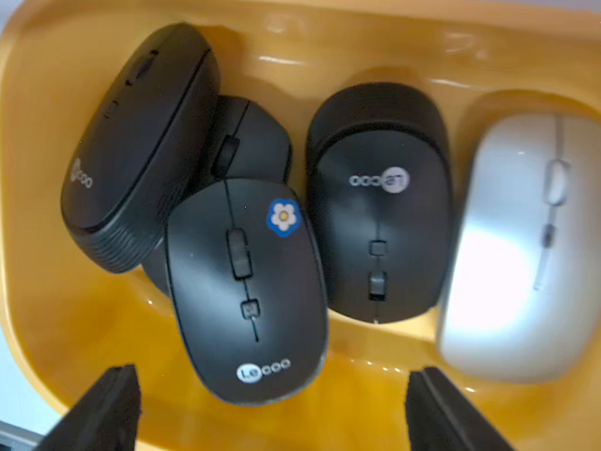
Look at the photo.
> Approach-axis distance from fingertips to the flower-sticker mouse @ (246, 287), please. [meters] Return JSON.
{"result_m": 0.048}
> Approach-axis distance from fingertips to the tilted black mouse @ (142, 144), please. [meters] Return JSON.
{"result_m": 0.067}
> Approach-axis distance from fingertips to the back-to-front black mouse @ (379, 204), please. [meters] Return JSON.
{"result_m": 0.065}
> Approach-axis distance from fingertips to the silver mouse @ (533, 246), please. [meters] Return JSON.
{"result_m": 0.057}
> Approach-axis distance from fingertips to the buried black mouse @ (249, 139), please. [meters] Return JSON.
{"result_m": 0.088}
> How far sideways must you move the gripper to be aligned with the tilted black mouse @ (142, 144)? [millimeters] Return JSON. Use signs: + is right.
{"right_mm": -53}
